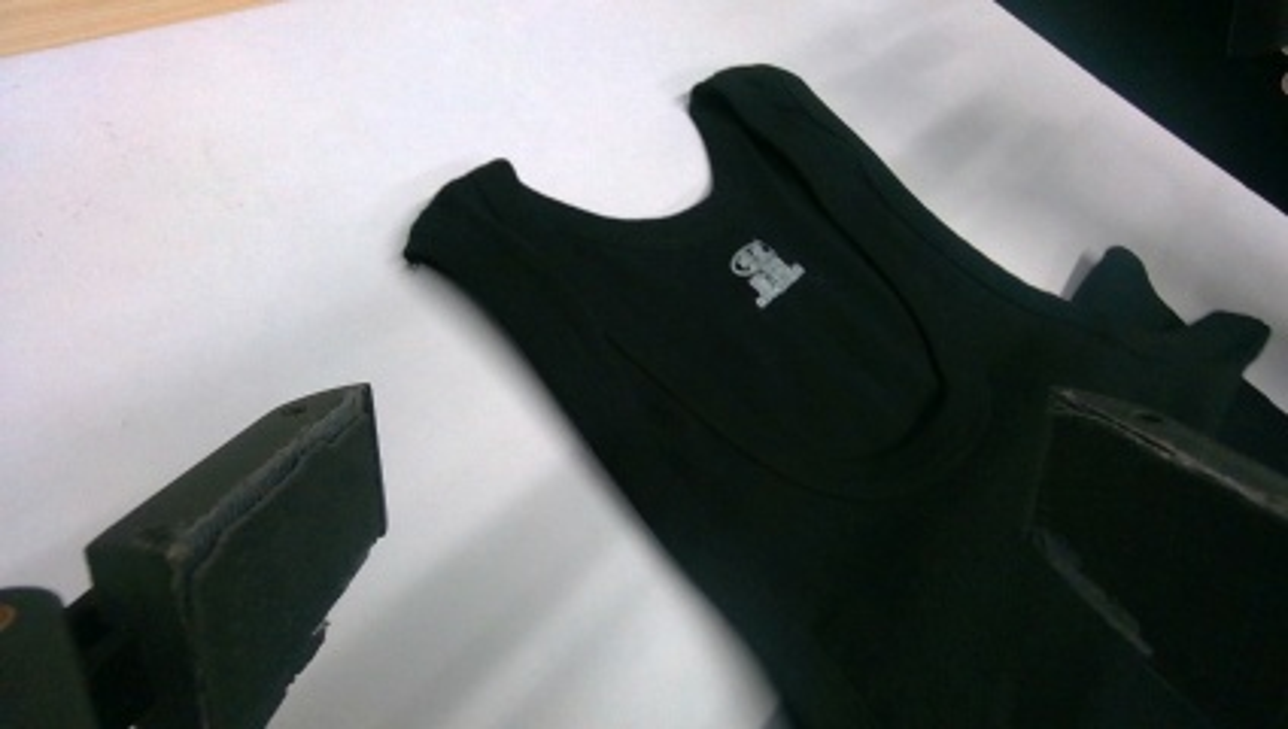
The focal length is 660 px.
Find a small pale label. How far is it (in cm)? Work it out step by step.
Pixel: (763, 274)
Edges: (744, 243), (784, 293)
Apparent size = √((784 - 744)² + (293 - 243)²) = 64 px
Physical size ≈ 2.5 cm
Depth = focal length × physical size / apparent size = 660 × 2.5 / 64 = 25.8 cm
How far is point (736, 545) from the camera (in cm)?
19.1
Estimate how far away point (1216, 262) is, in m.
0.390
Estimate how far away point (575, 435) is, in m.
0.197
